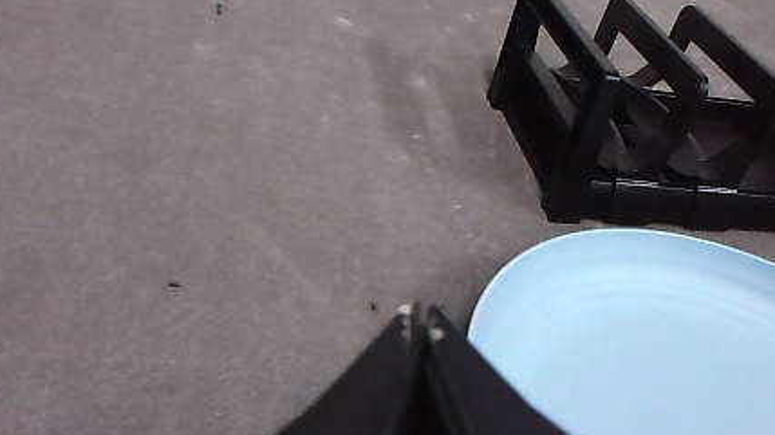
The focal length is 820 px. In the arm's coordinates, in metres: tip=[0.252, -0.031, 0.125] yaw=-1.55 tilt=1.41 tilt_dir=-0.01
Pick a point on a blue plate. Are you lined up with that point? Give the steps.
Blue plate: pixel (714, 374)
Where the gripper would land, going straight down: below the picture
Offset right in the picture ≈ 0.143 m
Offset up in the picture ≈ 0.137 m
Picture right, in the arm's axes = (cos(yaw), sin(yaw)) = (cos(-1.55), sin(-1.55)) = (0.021, -1.000)
Picture up, in the arm's axes = (-sin(yaw), cos(yaw)) = (1.000, 0.021)
Move = offset right × picture right + offset up × picture up = 0.143 × (0.021, -1.000) + 0.137 × (1.000, 0.021) = (0.140, -0.140) m
Goal = tip + move = (0.252, -0.031) + (0.140, -0.140) = (0.392, -0.171) m
Distance to move = √(0.140² + (-0.140)²) = 0.198 m
Lined up (within 0.02 m)? 0.198 ≥ 0.02, so no
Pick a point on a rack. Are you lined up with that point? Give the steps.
Rack: pixel (750, 141)
Where the gripper would land, going straight down: below the picture
Offset right in the picture ≈ 0.179 m
Offset up in the picture ≈ 0.255 m
Picture right, in the arm's axes = (cos(yaw), sin(yaw)) = (cos(-1.55), sin(-1.55)) = (0.021, -1.000)
Picture up, in the arm's axes = (-sin(yaw), cos(yaw)) = (1.000, 0.021)
Move = offset right × picture right + offset up × picture up = 0.179 × (0.021, -1.000) + 0.255 × (1.000, 0.021) = (0.259, -0.174) m
Goal = tip + move = (0.252, -0.031) + (0.259, -0.174) = (0.511, -0.205) m
Distance to move = √(0.259² + (-0.174)²) = 0.312 m
Lined up (within 0.02 m)? 0.312 ≥ 0.02, so no
